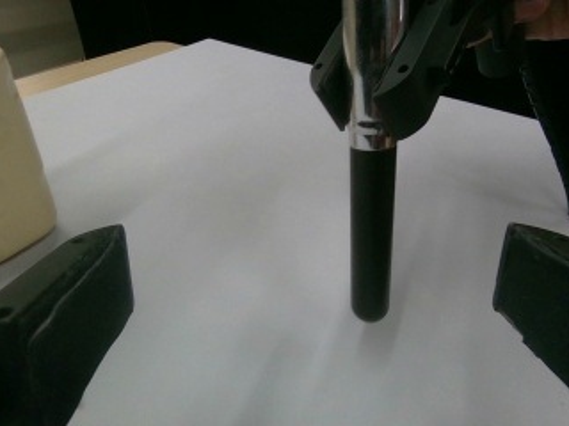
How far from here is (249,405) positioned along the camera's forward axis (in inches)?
6.62

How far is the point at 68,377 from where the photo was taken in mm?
65

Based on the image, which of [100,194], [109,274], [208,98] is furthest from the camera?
[208,98]

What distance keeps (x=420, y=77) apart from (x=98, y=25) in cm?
139.4

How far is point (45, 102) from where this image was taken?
375 mm

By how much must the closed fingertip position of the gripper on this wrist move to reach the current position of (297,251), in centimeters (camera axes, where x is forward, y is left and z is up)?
(13.5, -0.2, -1.7)

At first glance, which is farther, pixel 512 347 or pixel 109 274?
pixel 512 347

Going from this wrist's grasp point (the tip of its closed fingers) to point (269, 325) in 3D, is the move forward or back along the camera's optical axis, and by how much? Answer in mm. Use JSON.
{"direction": "forward", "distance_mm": 88}

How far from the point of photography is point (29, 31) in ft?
4.632

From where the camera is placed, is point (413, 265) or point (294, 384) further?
point (413, 265)

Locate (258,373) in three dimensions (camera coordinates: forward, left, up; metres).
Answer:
(0.180, 0.012, -0.075)

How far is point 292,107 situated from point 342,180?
0.472 feet

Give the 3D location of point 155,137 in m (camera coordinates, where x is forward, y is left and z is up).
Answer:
(0.343, 0.116, 0.068)

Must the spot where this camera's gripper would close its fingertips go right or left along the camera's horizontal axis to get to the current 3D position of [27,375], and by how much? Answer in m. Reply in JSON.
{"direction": "left", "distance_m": 0.044}

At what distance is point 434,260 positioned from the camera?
0.843 ft

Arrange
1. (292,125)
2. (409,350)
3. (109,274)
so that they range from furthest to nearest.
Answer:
1. (292,125)
2. (409,350)
3. (109,274)

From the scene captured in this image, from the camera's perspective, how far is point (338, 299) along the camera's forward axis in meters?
0.222

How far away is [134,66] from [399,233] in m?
0.390

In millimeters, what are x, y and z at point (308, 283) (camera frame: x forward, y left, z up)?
(229, -14, -42)

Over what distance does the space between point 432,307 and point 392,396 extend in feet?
0.212

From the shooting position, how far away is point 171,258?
0.757 feet

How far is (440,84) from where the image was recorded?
0.409 ft

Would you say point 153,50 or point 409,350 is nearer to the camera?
point 409,350

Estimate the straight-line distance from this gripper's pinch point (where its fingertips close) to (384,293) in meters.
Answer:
0.063

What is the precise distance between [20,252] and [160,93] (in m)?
0.255

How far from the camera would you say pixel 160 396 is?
6.55 inches

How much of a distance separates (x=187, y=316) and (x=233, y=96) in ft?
0.979
